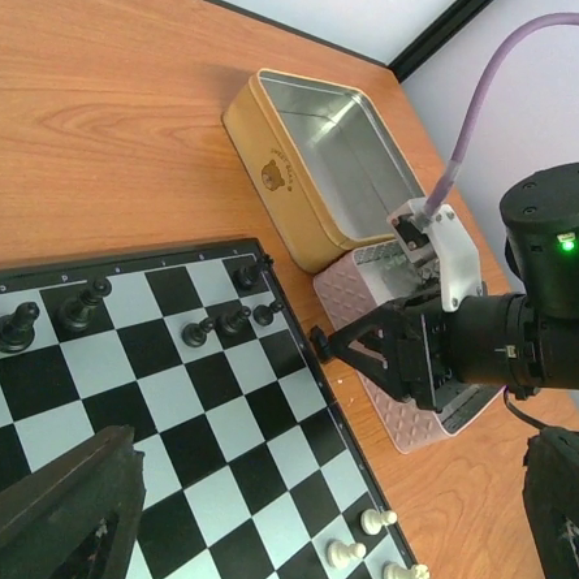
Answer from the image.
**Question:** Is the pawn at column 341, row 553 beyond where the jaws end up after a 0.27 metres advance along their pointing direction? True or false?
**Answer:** false

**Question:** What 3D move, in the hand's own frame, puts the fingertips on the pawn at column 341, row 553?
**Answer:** 0.005 metres right, 0.209 metres down, 0.135 metres forward

